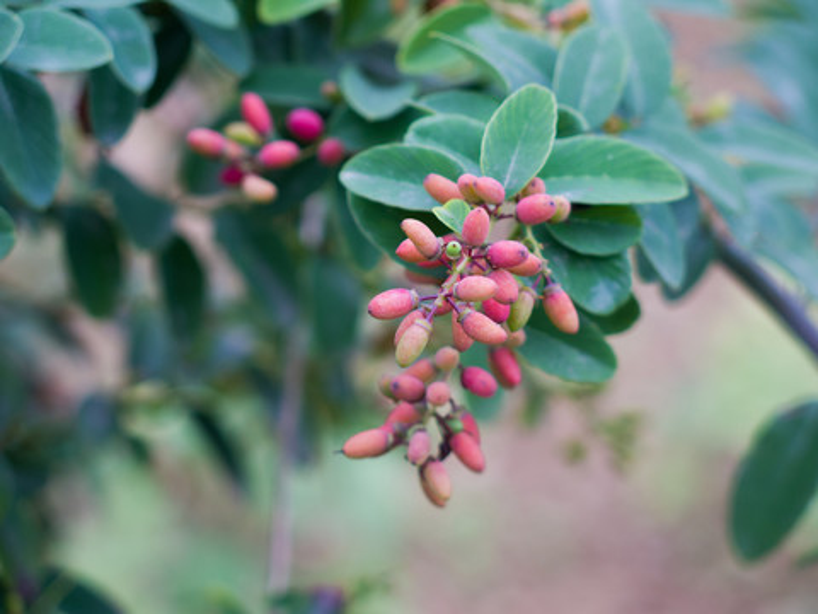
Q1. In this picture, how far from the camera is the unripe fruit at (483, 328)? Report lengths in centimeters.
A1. Estimated at 22.3 centimeters.

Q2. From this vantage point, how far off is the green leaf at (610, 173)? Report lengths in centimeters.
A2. Around 25.5 centimeters.

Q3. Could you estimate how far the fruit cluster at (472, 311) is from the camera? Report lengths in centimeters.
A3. The camera is 22.4 centimeters from the fruit cluster at (472, 311).

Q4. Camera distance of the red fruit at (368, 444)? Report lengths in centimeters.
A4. About 24.5 centimeters from the camera.

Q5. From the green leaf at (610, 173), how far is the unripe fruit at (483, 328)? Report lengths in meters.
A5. They're about 0.053 meters apart.

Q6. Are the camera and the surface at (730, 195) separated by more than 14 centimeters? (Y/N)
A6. Y

